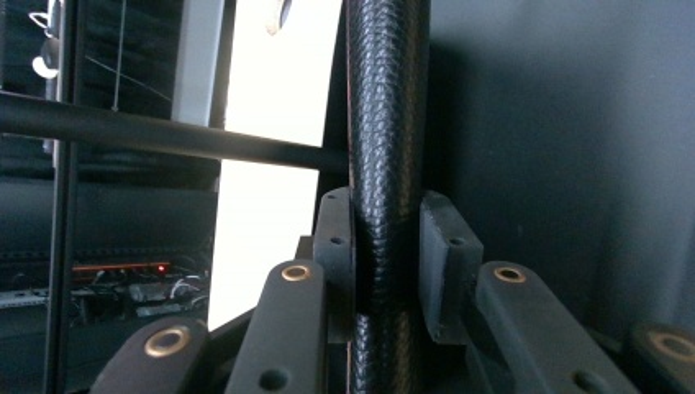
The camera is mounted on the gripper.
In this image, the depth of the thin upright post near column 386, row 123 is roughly 9.1 centimeters.
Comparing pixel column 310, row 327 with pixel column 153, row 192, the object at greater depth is pixel column 153, row 192.
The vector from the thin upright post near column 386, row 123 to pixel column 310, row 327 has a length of 5.5 centimeters.
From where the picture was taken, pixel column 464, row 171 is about 16.2 centimeters away.
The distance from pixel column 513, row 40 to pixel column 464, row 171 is 5.7 centimeters.
